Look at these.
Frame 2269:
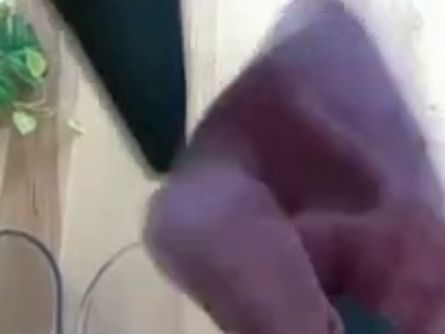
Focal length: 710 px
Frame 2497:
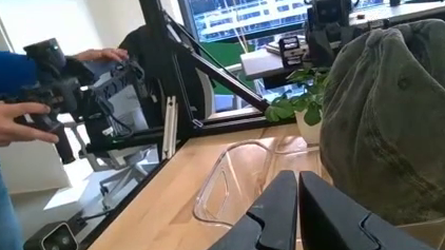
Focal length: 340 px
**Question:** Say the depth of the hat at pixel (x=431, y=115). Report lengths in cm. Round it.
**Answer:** about 19 cm

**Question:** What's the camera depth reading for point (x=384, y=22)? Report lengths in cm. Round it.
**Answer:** about 106 cm

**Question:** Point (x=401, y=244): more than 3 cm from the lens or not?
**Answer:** yes

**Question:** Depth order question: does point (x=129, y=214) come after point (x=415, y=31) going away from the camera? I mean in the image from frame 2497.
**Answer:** yes

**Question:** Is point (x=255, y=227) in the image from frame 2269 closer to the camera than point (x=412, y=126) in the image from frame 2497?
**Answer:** yes

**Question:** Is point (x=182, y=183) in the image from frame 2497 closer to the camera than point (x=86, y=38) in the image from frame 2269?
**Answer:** no

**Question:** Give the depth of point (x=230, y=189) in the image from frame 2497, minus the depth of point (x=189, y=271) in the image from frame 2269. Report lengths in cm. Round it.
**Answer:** 45 cm

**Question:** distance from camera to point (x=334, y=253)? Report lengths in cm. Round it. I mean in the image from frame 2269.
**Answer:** about 11 cm

